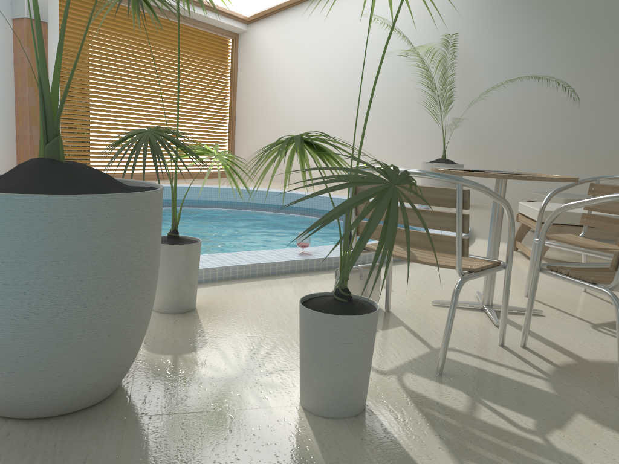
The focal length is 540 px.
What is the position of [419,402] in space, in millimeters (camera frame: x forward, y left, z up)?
(1734, -355, -551)

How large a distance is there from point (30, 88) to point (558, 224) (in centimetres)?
652

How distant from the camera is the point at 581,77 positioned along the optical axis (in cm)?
809

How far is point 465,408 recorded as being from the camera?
171 centimetres

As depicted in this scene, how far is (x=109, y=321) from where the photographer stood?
1.45 metres

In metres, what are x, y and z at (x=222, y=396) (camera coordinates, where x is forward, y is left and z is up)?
(1.69, 0.28, -0.52)

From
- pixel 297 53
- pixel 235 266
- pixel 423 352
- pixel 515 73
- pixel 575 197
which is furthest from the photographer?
pixel 297 53

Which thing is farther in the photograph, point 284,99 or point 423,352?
point 284,99

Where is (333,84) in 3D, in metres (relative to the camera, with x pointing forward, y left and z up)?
(10.21, -0.47, 2.80)

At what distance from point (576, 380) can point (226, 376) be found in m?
1.28

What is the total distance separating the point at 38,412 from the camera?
147 cm

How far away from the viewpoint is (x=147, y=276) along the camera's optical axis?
61.4 inches

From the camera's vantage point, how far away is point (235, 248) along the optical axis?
5334mm

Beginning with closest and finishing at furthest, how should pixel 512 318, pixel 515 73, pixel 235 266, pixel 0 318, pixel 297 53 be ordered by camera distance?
pixel 0 318
pixel 512 318
pixel 235 266
pixel 515 73
pixel 297 53

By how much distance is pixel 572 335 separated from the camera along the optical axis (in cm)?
248

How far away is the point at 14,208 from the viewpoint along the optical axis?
1266 millimetres

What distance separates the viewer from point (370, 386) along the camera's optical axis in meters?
1.83

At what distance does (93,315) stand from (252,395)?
58 cm

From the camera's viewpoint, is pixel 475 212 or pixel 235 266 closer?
pixel 235 266

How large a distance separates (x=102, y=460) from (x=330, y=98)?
952cm

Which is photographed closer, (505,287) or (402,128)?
(505,287)

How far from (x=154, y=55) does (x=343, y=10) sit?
355 cm

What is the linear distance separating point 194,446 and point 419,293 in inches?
74.8
